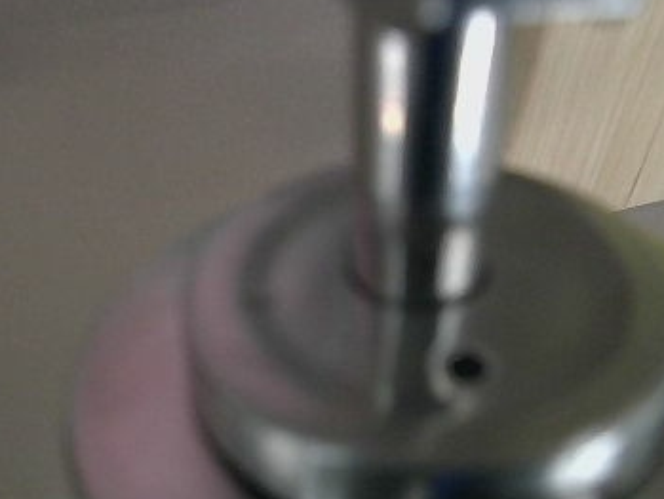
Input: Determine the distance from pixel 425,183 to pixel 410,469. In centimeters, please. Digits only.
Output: 3.4
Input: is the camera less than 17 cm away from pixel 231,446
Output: Yes.
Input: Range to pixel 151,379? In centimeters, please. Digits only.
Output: 11.7
